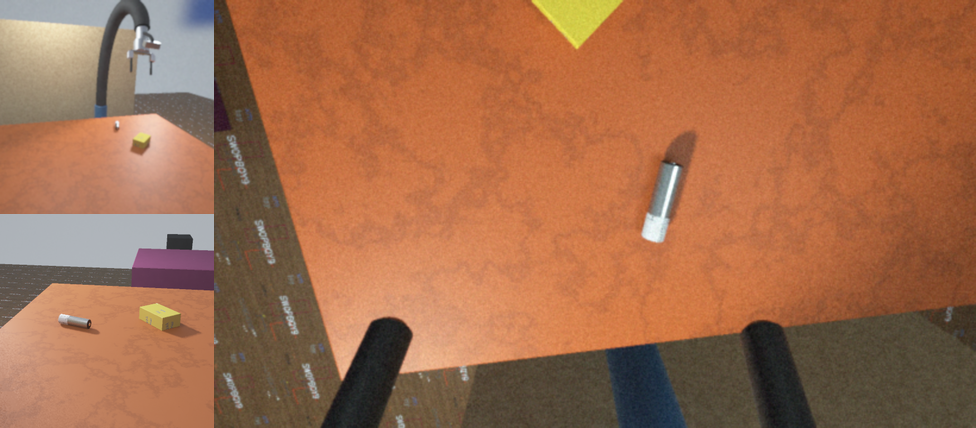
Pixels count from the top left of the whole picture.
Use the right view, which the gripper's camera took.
Operator: What's the spatial distance between the spot at pixel (x=435, y=373) and the battery at (x=662, y=201)?
Robot: Somewhere around 53.1 inches.
Operator: What's the spatial distance between the spot at pixel (x=410, y=15) and the spot at pixel (x=287, y=241)?
Robot: Somewhere around 49.0 inches.
Operator: What's the spatial distance between the spot at pixel (x=875, y=249) and the spot at pixel (x=344, y=362)?
Robot: Somewhere around 20.9 inches.
Operator: What's the spatial distance between the spot at pixel (x=342, y=242) and the spot at pixel (x=406, y=171)?
Robot: Somewhere around 3.5 inches.
Operator: Please report the distance between the lens and the spot at pixel (x=344, y=362).
Robot: Roughly 17.0 inches from the viewpoint.
